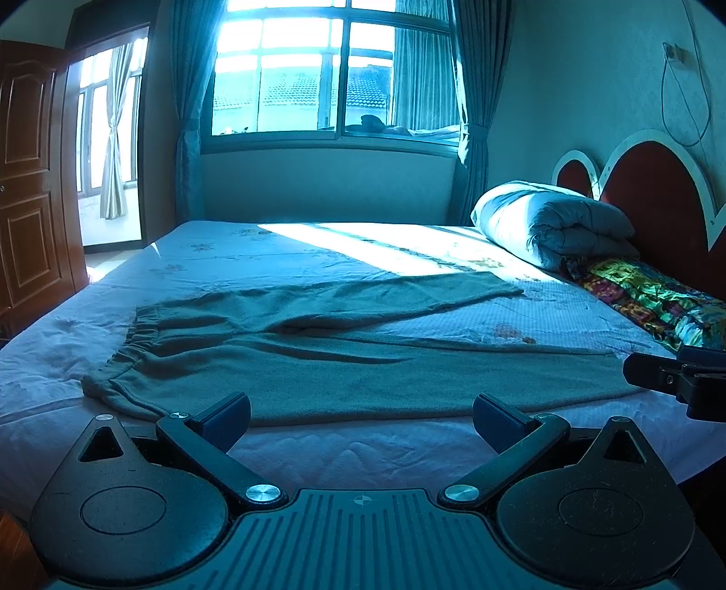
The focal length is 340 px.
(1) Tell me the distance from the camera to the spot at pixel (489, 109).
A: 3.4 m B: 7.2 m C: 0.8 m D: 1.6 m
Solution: D
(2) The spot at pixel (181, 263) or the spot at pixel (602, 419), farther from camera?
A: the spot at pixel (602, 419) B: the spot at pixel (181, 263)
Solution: B
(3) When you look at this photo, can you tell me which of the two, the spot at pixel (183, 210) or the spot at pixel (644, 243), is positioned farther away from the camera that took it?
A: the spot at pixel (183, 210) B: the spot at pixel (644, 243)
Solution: A
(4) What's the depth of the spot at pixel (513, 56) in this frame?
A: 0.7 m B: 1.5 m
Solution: B
